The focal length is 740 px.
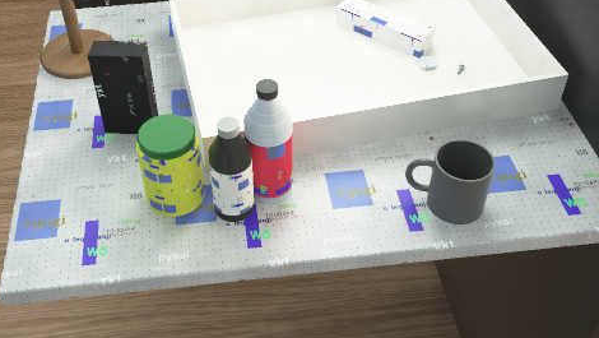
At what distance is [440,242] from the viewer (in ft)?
3.50

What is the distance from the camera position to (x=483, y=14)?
1431 mm

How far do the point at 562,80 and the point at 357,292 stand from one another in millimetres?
1041

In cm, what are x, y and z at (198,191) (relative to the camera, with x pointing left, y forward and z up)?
(14.9, 108.1, -3.4)

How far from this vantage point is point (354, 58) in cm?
135.3

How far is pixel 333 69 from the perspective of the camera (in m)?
1.33

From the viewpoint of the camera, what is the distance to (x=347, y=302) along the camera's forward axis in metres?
2.08

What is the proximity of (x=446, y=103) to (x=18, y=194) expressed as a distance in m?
0.69

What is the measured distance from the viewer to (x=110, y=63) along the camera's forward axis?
1.10 metres

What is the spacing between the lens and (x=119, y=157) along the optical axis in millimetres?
1175

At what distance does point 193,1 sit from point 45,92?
1.065ft

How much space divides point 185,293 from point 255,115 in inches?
46.79

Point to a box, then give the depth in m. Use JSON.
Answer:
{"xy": [122, 84], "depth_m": 1.134}

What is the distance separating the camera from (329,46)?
54.20 inches

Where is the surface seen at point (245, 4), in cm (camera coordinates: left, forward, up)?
(10.6, 141.5, 32.0)

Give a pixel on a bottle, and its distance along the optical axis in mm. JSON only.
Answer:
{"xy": [269, 144], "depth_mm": 1020}
